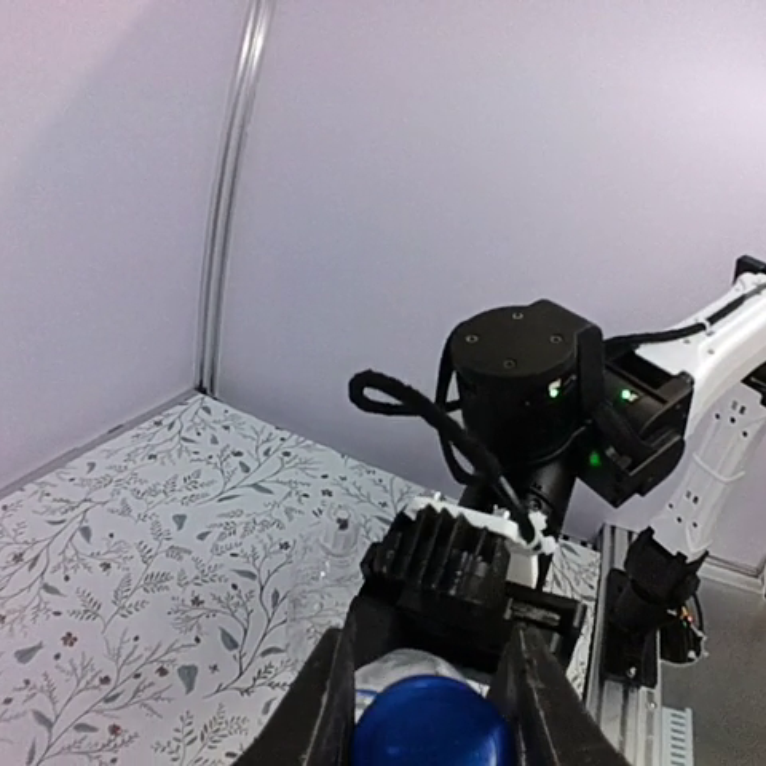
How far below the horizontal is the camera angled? 24 degrees
